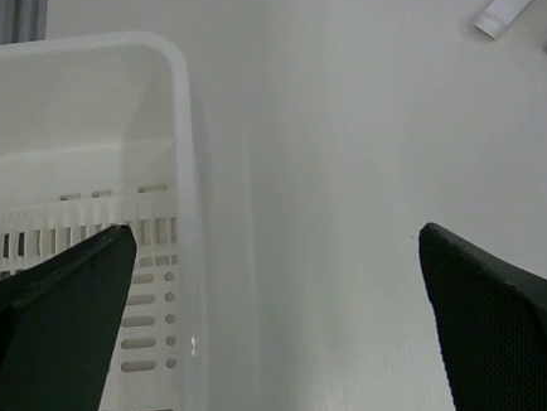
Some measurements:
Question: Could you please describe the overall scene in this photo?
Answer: A white plastic basket with slots and round holes sits on the left, on a smooth, pale surface. Two dark gripper fingers reach in from the lower left and lower right, with an open gap between them. Part of a small white object is visible near the top right corner.

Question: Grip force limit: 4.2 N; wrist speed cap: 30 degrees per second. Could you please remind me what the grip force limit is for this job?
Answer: 4.2 N

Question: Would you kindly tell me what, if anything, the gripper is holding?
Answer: The gripper doesn't appear to be holding anything.

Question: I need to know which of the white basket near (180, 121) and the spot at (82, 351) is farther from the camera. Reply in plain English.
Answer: It's the white basket near (180, 121).

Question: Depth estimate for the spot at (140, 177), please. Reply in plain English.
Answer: Somewhere near 47.2 cm.

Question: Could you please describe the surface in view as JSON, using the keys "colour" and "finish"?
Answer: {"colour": "white or pale grey", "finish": "smooth, slightly shiny"}

